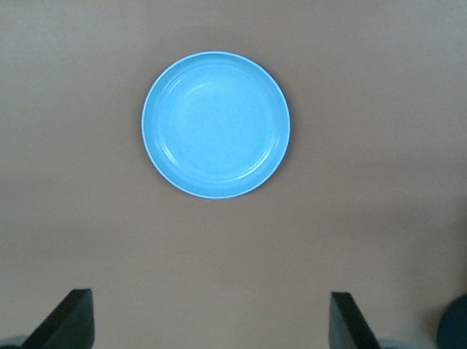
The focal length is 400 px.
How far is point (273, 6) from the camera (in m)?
0.533
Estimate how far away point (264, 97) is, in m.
0.546
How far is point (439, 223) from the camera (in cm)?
58.9
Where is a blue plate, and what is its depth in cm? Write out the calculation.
Location: (214, 112)
Edges: (141, 124), (289, 124)
Size in pixels = 289 − 141 = 148 px
True size ≈ 20.0 cm
Distance from the camera = focal length × true size ÷ size in pixels = 400 × 20.0 ÷ 148 = 54.1 cm
